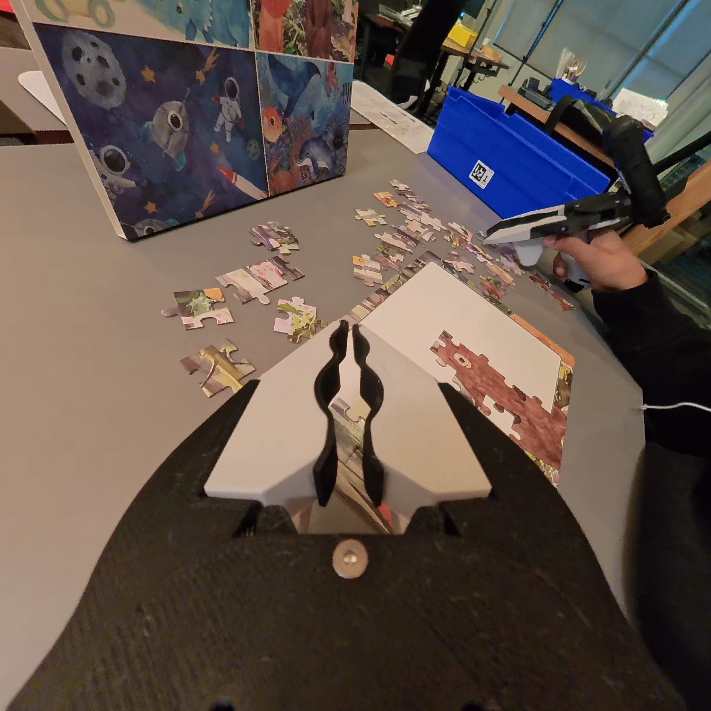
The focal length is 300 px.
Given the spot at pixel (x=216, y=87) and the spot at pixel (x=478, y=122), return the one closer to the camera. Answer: That's the spot at pixel (x=216, y=87).
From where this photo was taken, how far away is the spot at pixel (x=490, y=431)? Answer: It's about 79 millimetres away.
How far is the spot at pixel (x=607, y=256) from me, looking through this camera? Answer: The depth is 368 millimetres.
